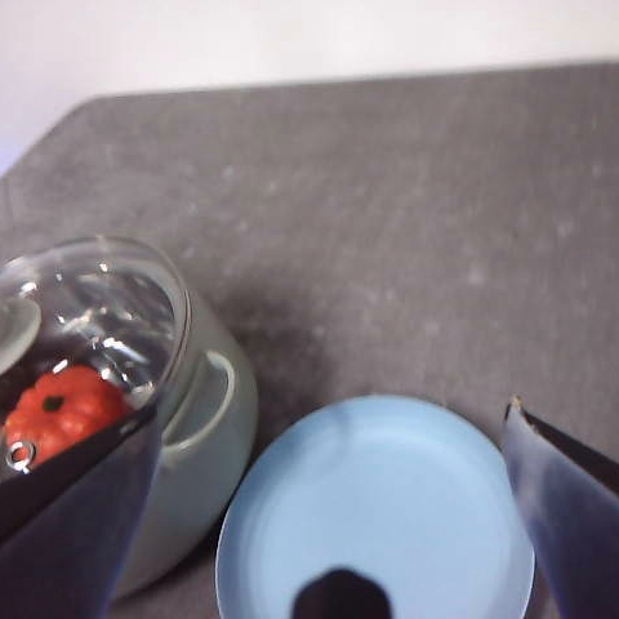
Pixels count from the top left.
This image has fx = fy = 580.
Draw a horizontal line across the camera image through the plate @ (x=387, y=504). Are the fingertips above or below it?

above

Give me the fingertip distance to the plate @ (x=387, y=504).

around 48 mm

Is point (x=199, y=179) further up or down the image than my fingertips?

up

